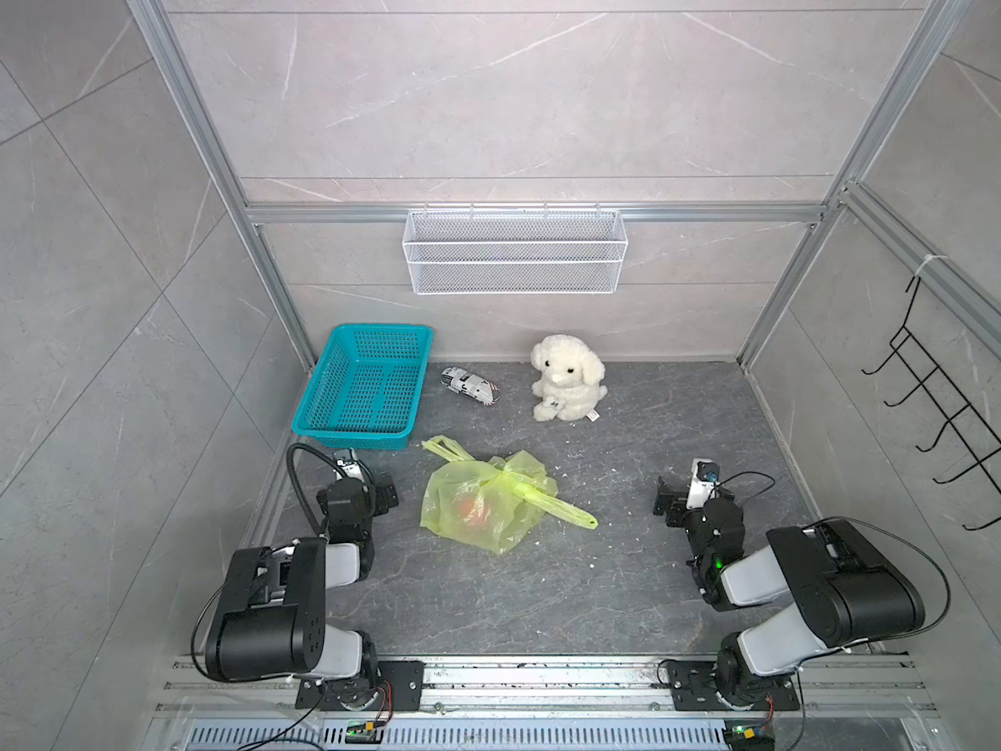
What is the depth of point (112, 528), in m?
0.663
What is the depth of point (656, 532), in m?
0.931
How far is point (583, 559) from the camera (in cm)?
89.3
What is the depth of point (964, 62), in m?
0.688
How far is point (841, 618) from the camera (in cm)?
44.7
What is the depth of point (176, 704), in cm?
74.6
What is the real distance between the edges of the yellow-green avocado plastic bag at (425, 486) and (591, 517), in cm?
32.4
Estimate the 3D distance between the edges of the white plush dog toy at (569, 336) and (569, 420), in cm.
22.0
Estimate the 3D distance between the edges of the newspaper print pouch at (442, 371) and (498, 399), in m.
0.163
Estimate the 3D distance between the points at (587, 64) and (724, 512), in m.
0.760
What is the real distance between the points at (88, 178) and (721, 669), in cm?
112.3
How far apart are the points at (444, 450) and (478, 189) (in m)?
0.523
